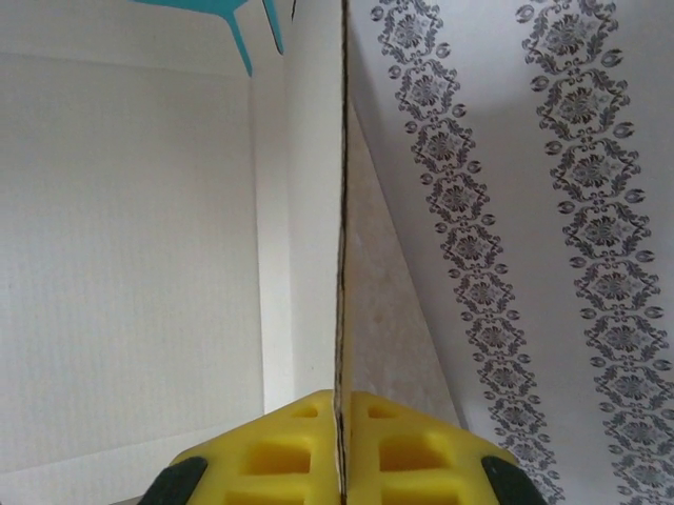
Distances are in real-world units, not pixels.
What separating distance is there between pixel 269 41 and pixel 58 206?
12.4 centimetres

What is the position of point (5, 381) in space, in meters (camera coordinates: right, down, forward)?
(-0.146, 0.055, 0.180)

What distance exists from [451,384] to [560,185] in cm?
29.8

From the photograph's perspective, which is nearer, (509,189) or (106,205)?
(106,205)

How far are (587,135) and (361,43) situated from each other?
24.5 cm

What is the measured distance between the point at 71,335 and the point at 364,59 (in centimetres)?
39.5

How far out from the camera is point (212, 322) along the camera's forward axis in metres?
0.216

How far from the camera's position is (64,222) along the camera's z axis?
0.609 feet

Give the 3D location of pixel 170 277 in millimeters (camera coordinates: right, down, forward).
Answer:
(-83, 10, 206)

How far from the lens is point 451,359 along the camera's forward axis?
54.7 cm

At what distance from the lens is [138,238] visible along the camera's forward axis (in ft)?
0.652

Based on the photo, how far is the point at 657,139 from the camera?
34.1 cm

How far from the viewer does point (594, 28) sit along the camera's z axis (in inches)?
13.23

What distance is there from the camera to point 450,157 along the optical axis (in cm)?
44.4

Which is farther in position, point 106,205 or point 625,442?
point 625,442

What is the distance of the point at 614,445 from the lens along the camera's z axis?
472 mm

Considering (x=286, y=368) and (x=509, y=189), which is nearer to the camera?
(x=286, y=368)

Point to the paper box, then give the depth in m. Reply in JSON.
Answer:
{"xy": [126, 263], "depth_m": 0.198}
